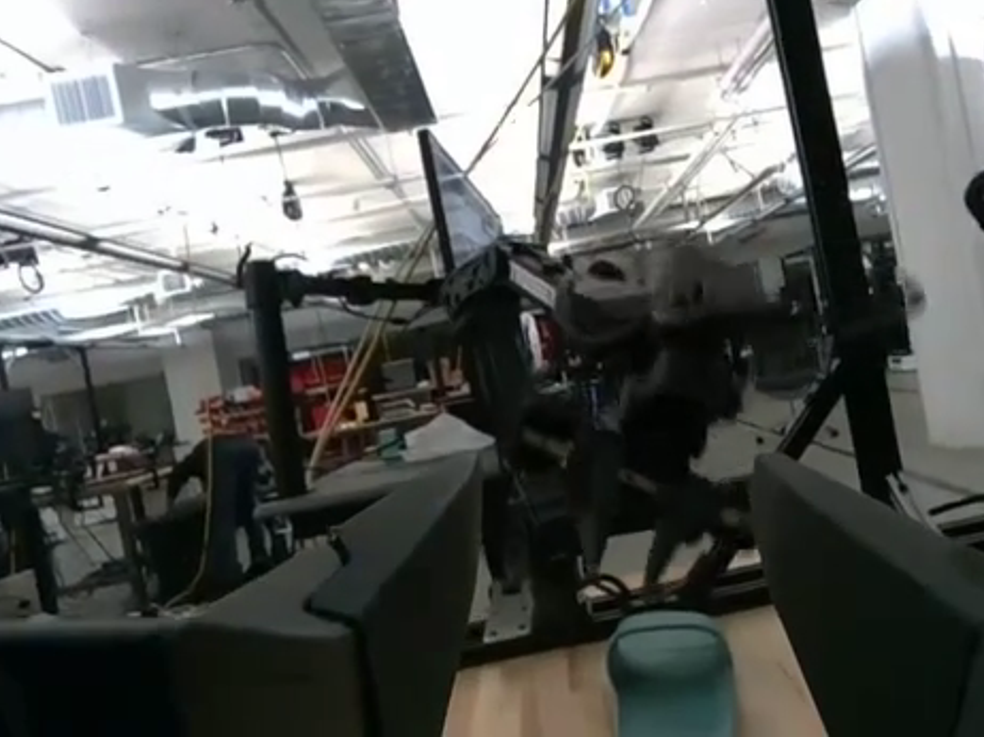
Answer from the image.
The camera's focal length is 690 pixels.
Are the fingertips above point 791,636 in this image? Yes.
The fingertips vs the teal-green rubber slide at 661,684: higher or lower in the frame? In the frame, the fingertips appear higher than the teal-green rubber slide at 661,684.
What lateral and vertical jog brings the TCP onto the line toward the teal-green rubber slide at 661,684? I'd say 57 millimetres to the right and 294 millimetres down.
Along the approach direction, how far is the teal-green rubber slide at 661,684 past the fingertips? Something like 251 millimetres.
